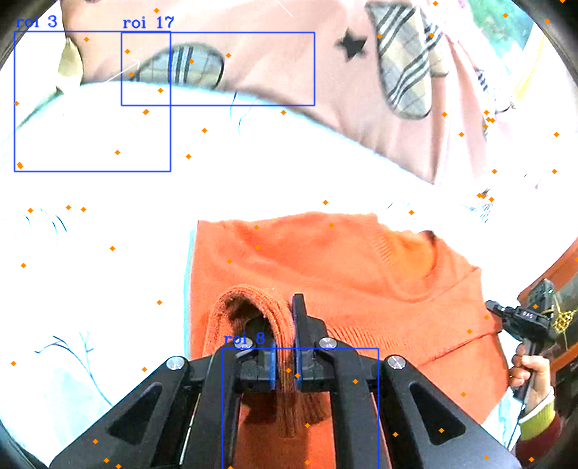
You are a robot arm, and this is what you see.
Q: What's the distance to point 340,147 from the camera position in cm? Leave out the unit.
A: 28.2
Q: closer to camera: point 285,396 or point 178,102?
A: point 285,396
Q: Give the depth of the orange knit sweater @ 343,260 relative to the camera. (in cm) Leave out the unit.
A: 18.3
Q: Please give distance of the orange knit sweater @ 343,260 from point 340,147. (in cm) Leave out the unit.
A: 17.9
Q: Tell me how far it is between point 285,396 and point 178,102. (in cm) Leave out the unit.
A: 28.3
